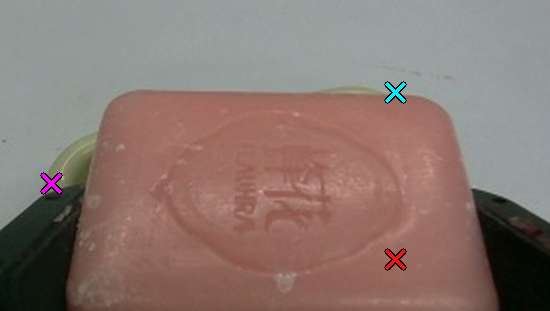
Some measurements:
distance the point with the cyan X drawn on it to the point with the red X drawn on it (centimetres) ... 13.5
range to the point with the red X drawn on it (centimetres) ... 7.3
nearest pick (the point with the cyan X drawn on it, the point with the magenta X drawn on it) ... point with the magenta X drawn on it
